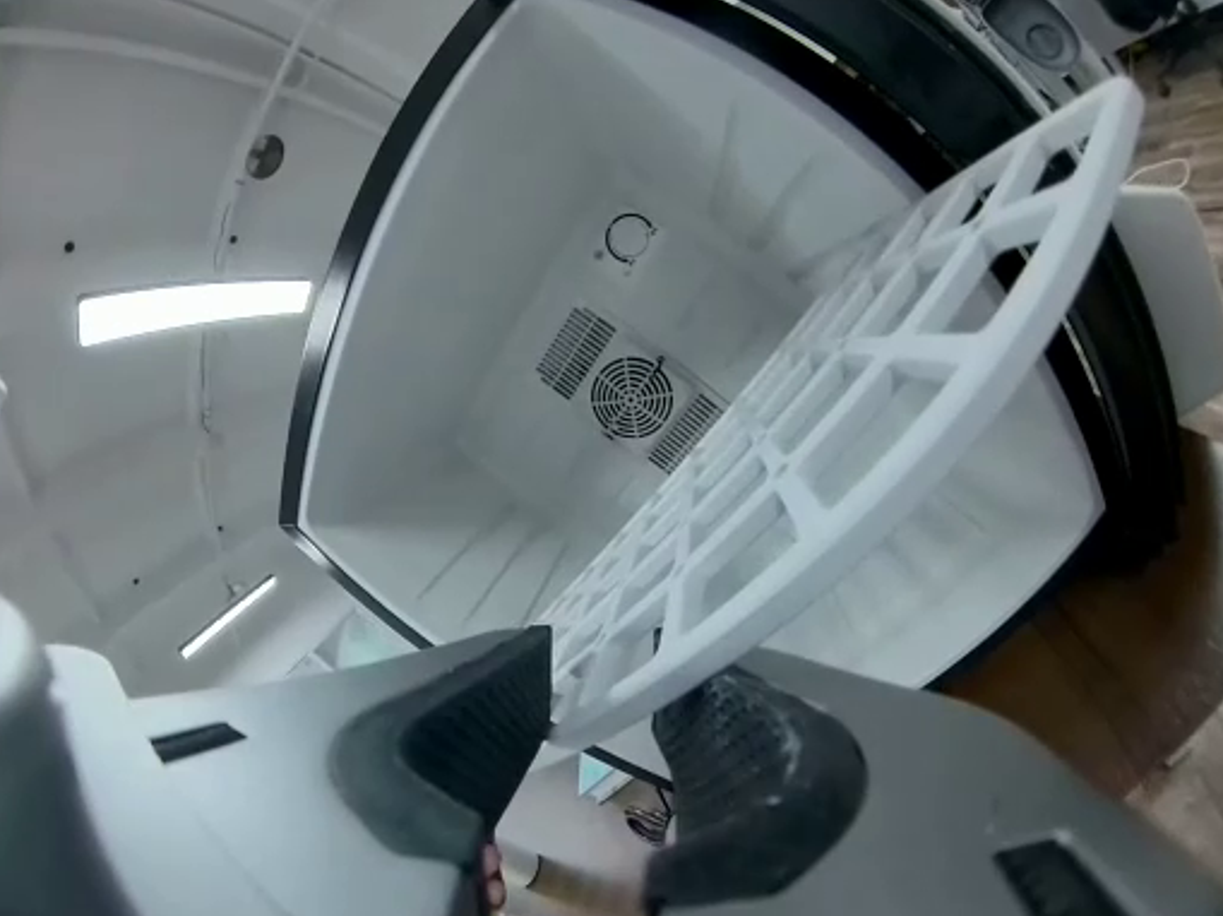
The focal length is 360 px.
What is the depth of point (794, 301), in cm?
28.8
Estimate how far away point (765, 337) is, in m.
0.31
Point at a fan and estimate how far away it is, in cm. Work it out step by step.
Position in the image: (630, 397)
Edges: (591, 407), (671, 388)
Apparent size = sqrt((671 - 591)**2 + (407 - 388)**2) = 82 px
Physical size ~ 8.0 cm
Distance = focal length * physical size / apparent size = 360 * 8.0 / 82 = 35.1 cm
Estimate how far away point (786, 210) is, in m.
0.17
